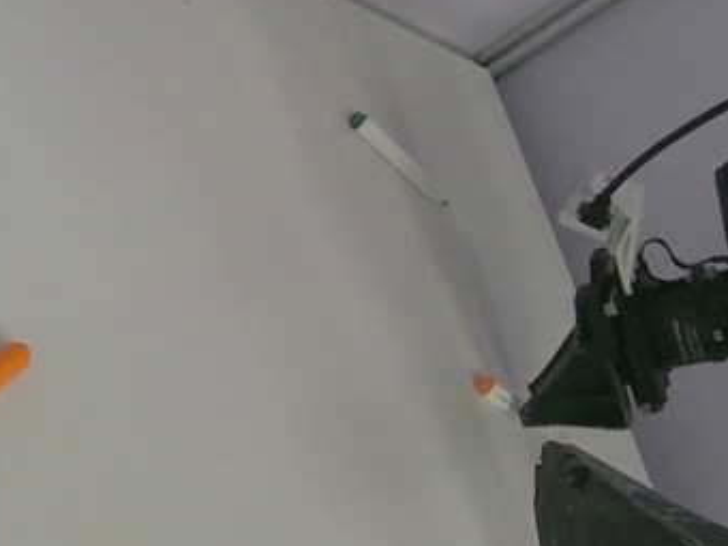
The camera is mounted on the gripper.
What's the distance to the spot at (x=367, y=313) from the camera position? It's about 23.2 in away.
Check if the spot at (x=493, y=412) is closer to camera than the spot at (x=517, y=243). yes
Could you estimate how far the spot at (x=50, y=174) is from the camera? It's 16.8 in away.
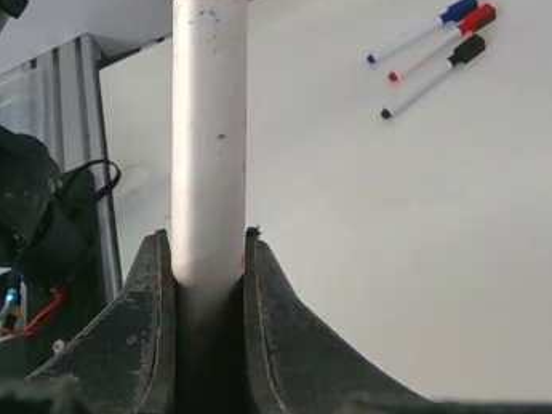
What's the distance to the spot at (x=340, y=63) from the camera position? It's about 24.7 in away.
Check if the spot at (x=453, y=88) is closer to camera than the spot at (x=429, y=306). no
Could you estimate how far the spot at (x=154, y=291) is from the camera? It's 4.3 in away.
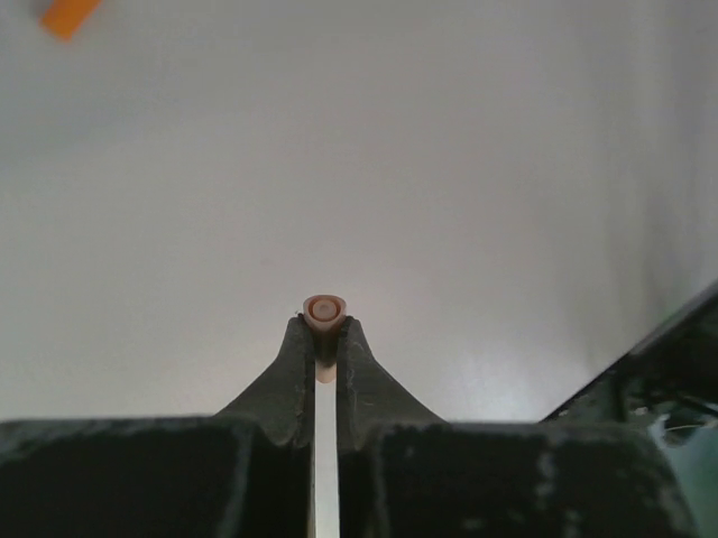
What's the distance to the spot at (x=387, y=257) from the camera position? It's about 12.1 in away.
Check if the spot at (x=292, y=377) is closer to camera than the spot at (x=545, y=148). yes
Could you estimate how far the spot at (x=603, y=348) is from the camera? It's 17.3 in away.
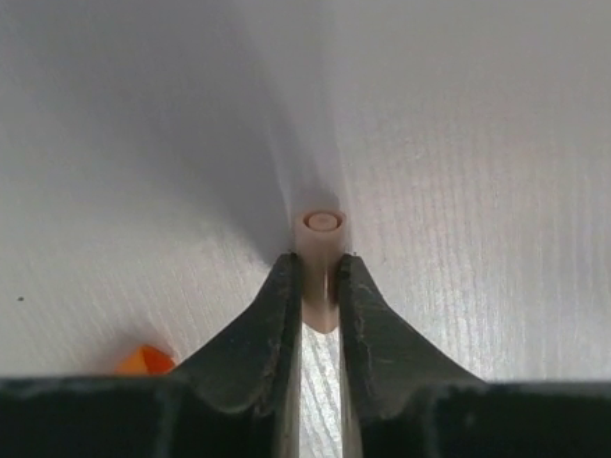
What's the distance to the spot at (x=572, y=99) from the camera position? It's about 5.2 in away.
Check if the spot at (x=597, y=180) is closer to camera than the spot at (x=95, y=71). no
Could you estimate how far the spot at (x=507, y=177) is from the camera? It's 5.6 in away.
